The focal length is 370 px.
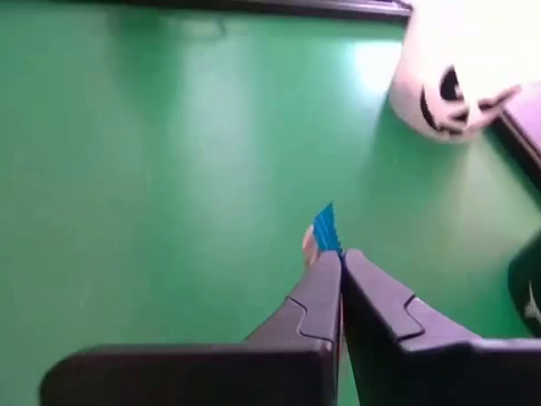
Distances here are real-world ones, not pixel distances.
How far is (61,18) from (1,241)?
25.5cm

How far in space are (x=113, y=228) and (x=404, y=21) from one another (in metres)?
0.479

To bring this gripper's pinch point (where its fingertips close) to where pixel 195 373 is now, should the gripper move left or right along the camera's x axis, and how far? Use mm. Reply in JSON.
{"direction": "left", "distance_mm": 29}

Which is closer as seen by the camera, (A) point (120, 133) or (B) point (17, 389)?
(B) point (17, 389)

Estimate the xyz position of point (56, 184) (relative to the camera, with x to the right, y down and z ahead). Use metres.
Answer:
(-0.147, -0.013, 0.269)

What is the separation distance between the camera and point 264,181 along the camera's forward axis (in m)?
0.299

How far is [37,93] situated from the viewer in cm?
31.8

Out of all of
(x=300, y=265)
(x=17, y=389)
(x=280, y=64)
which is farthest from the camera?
(x=280, y=64)

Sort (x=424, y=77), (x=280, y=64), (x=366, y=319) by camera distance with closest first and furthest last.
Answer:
(x=366, y=319) < (x=424, y=77) < (x=280, y=64)

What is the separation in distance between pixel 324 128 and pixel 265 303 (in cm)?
18.5

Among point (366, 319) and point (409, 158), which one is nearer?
point (366, 319)

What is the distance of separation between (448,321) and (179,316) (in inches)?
7.56

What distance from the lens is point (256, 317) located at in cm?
23.3

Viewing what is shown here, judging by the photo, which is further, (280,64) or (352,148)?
(280,64)

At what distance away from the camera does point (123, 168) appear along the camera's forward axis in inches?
11.25

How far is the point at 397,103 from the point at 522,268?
20.3 cm

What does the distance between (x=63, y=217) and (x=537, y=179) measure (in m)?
0.422

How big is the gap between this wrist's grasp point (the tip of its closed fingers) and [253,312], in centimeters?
14.1

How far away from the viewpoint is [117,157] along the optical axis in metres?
0.291

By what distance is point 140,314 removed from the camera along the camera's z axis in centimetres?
22.5

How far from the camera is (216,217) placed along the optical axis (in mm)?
273

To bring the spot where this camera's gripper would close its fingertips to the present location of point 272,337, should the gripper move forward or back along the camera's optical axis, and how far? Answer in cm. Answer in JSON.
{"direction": "back", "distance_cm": 4.9}

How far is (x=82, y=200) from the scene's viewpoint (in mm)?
265

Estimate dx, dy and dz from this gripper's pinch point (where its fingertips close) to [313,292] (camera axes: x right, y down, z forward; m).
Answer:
(-0.013, 0.000, -0.032)

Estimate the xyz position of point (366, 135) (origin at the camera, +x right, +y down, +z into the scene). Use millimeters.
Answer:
(95, -66, 354)

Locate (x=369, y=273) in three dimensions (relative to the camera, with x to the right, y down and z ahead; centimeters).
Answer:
(2.3, 1.7, 8.4)

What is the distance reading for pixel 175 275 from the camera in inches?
9.54
